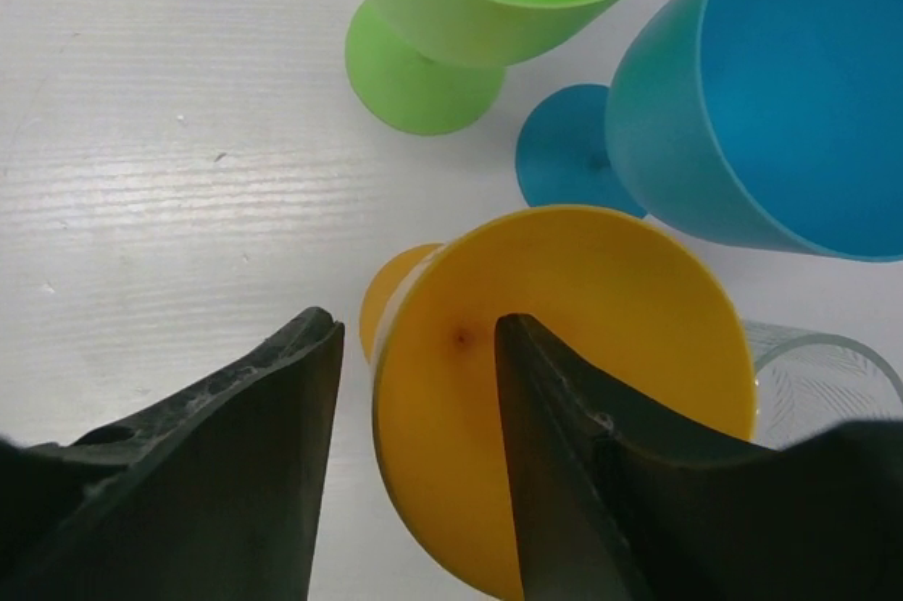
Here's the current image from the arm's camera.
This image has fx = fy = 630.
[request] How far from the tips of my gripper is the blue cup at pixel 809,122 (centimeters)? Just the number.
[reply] 14.6
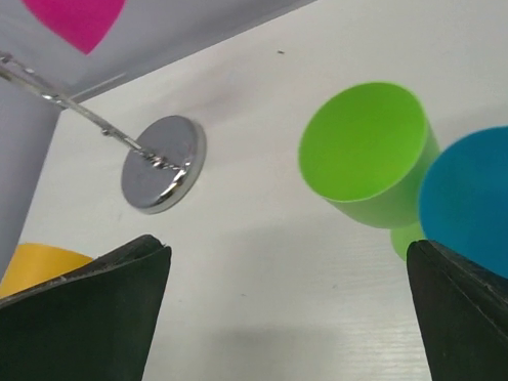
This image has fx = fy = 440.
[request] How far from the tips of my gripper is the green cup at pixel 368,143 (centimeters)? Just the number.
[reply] 17.5
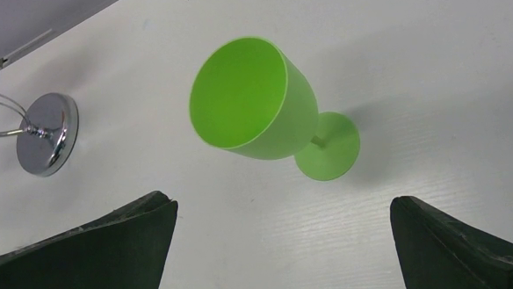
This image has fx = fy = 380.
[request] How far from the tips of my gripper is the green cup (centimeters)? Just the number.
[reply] 18.7
